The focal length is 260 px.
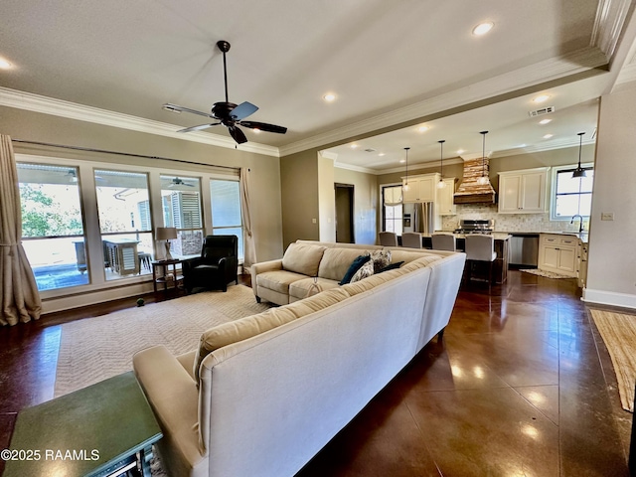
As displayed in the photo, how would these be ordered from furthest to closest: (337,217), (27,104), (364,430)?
(337,217)
(27,104)
(364,430)

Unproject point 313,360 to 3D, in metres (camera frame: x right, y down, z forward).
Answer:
(-0.02, 0.50, 1.05)

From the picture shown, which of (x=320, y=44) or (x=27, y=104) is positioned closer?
(x=320, y=44)

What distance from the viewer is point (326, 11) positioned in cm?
216

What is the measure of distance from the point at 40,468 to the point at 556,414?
2531mm

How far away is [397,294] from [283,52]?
2652mm

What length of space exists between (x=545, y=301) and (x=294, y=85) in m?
4.61

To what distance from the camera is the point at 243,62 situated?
2.82m

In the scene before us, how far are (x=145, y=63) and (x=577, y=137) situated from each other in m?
7.64

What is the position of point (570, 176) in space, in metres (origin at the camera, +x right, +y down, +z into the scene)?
(5.61, -1.38, 5.70)

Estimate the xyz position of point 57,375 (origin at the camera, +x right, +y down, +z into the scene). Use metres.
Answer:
(-2.25, 1.18, 2.21)

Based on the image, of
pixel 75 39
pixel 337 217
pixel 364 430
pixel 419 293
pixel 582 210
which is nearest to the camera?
pixel 364 430

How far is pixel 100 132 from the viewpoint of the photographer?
399cm

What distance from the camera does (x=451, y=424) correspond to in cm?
161

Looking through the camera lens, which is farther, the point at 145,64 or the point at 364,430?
the point at 145,64

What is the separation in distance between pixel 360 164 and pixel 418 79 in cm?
441

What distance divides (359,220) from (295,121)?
14.3ft

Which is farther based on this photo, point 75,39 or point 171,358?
point 75,39

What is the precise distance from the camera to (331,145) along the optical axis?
5.38 metres

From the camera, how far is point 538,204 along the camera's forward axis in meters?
5.94

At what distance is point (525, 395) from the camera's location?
6.07ft

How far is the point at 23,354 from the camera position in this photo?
257 cm

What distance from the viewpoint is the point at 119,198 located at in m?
4.36
